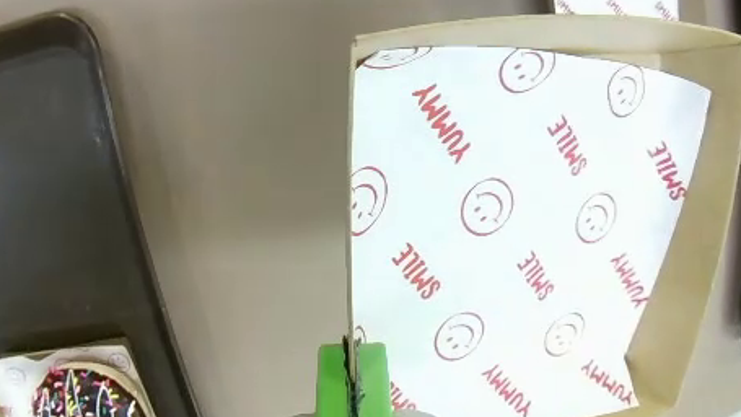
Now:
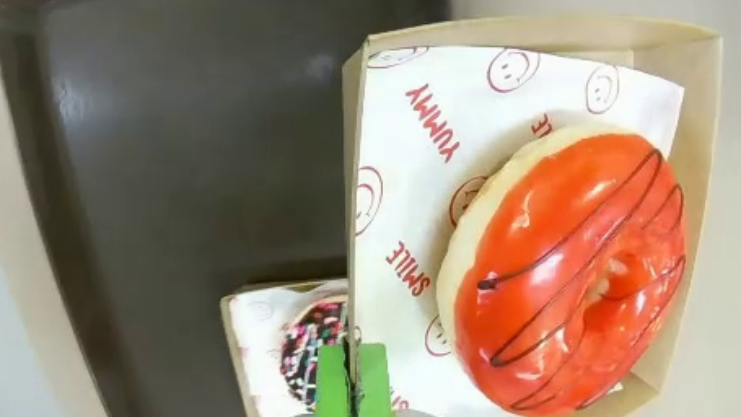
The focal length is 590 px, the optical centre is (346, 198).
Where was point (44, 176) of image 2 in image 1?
out of view
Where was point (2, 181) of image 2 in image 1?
out of view
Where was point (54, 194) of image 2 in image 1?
out of view
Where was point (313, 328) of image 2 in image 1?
[46, 391]
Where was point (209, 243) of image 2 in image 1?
out of view
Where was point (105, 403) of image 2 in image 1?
out of view
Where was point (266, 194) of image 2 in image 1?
[5, 275]
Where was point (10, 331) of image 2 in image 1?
out of view
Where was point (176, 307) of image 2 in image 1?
out of view
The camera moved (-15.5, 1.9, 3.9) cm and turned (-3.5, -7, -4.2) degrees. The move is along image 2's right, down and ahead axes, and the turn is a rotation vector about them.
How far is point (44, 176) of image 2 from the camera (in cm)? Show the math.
In image 1: out of view, so can't triangulate
Depth by eye ~ 36.8 cm
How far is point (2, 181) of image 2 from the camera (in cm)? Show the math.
In image 1: out of view, so can't triangulate
Depth by eye ~ 38.5 cm
